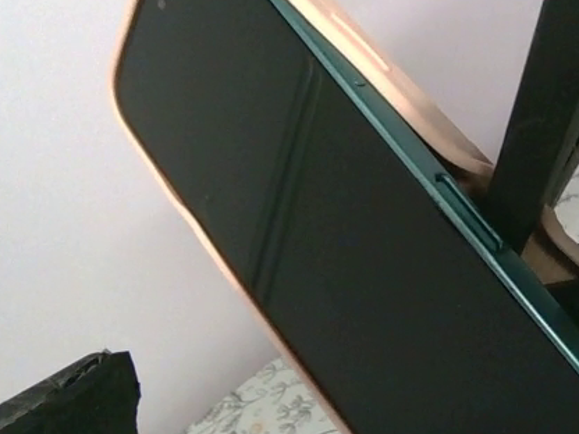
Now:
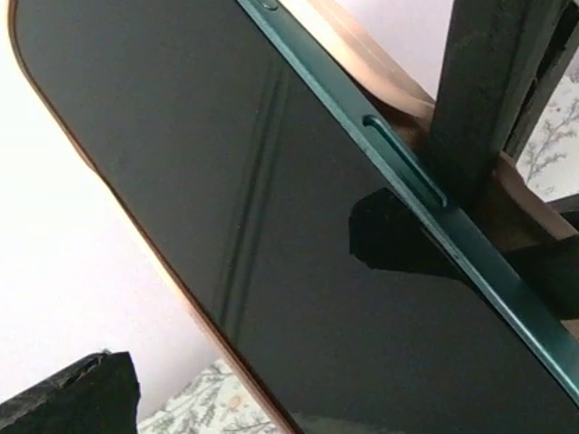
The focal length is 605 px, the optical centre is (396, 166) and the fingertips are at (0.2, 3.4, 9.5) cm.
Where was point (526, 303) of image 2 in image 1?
[563, 325]
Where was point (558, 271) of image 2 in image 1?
out of view
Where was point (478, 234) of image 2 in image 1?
[525, 269]
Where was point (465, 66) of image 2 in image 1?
[523, 142]
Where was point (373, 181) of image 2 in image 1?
[441, 223]
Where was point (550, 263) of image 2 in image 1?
out of view
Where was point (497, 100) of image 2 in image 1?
[547, 169]
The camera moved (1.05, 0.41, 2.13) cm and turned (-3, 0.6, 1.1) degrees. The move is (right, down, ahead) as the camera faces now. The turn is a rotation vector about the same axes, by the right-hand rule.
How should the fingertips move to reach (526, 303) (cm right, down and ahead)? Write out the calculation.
Same point in image 1: (563, 325)
Lens distortion: small
With the camera's turn undone = (563, 325) rotated by (3, -0.6, -1.1) degrees = (557, 288)
Shift in x = 557 - 526 = 31 px
Pixels from centre = 557 - 396 = 161 px
Depth = (focal length * move right - pixels from centre * move ahead) / shift = (605 * 1.05 - 161 * 2.13) / 31 = (635.25 - 342.93) / 31 = 292.32 / 31 = 9.4 cm
Right of the camera = (x - centre x) * depth / focal length = (526 - 396) * 9.4 / 605 = 2.0 cm
Down from the camera = (y - centre y) * depth / focal length = (303 - 166) * 9.4 / 605 = 2.1 cm
Offset = (right, down, depth) - fingertips = (2.0, 2.1, 9.4) - (0.2, 3.4, 9.5) = (1.8, -1.3, -0.1) cm
Is that point where the fingertips would close? maybe
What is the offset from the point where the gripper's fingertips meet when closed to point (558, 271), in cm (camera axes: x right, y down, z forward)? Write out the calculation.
Same point in image 1: out of view, so can't triangulate
Depth by eye: about 8.6 cm
Right of the camera = (x - centre x) * depth / focal length = (558 - 396) * 8.6 / 605 = 2.3 cm
Down from the camera = (y - centre y) * depth / focal length = (271 - 166) * 8.6 / 605 = 1.5 cm
Offset = (right, down, depth) - fingertips = (2.3, 1.5, 8.6) - (0.2, 3.4, 9.5) = (2.1, -1.9, -0.9) cm
Is that point where the fingertips would close? no
